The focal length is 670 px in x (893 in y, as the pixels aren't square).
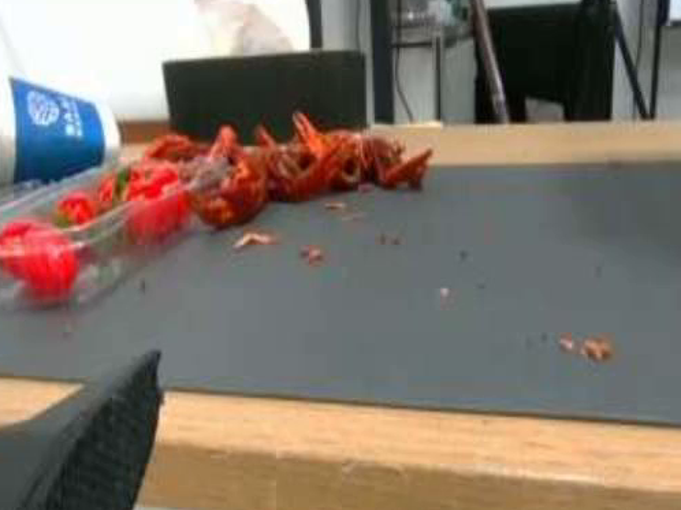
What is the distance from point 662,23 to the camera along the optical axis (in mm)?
2283

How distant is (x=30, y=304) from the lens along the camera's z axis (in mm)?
368

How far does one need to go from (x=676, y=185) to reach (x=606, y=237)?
136 mm

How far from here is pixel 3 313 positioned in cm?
36.2

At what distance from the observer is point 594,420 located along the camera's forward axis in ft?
0.716

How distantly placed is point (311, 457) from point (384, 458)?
0.083ft

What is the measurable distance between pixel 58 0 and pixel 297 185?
61.8 centimetres

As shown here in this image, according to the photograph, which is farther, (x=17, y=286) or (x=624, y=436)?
(x=17, y=286)

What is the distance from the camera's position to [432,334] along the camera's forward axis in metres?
0.292

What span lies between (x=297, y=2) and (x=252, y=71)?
0.282ft

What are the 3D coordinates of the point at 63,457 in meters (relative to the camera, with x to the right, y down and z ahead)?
(-0.036, 0.020, 0.087)

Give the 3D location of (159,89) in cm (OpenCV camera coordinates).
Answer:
(-24.1, -16.2, 92.5)

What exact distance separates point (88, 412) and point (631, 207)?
418 mm

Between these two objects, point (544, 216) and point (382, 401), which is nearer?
point (382, 401)

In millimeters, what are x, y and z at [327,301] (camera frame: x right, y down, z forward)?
(-6, 19, 338)

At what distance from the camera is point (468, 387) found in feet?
0.808

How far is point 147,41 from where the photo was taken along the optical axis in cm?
92.2

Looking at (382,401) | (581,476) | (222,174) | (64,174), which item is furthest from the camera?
(64,174)

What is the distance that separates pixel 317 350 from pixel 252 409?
45 mm

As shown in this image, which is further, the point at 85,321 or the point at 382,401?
the point at 85,321

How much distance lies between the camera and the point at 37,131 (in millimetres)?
631

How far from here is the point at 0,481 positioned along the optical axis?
0.274 ft

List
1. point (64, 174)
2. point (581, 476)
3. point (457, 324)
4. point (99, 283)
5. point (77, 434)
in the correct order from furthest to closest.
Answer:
point (64, 174), point (99, 283), point (457, 324), point (581, 476), point (77, 434)
